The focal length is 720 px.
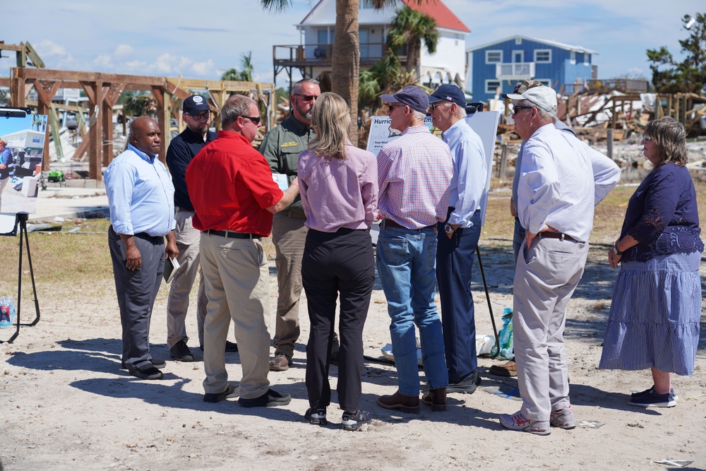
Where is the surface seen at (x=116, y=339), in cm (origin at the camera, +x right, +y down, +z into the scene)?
(-213, 93, 651)

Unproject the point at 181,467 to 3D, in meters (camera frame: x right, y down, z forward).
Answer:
(-0.88, 1.19, 3.72)

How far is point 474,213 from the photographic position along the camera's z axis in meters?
5.01

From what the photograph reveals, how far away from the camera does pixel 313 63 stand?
142ft

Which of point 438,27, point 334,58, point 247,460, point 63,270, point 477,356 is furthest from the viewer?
point 438,27

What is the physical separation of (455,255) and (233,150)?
1.65 meters

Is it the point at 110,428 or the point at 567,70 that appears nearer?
the point at 110,428

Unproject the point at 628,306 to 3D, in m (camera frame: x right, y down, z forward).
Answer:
(1.80, 0.47, 4.74)

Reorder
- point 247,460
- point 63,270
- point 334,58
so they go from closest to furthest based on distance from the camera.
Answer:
point 247,460 → point 63,270 → point 334,58

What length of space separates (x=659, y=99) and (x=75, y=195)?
29.4 m

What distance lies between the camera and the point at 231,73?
41.8 metres

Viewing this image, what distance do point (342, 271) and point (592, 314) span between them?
4.12m

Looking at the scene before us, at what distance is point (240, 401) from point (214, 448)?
0.72 meters

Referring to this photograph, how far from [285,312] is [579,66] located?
61.8 meters

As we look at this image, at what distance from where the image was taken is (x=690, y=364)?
4.53m

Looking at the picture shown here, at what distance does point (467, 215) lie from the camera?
4.76 metres

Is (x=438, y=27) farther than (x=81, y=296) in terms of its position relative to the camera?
Yes

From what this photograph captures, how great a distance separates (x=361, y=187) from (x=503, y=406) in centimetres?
180

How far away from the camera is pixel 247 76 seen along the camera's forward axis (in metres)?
41.8

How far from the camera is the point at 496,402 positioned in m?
4.86

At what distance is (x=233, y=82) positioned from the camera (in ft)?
70.4

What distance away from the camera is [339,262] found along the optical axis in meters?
4.12
